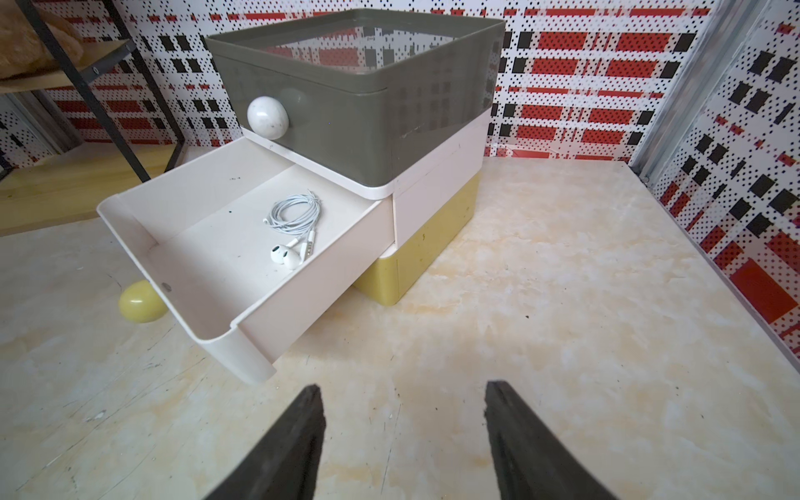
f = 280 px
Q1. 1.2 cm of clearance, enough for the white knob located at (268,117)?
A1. no

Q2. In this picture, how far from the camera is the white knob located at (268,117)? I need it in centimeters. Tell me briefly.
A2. 21.2 cm or so.

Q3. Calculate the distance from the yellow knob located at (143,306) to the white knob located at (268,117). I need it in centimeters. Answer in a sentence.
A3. It comes to 15.5 cm.

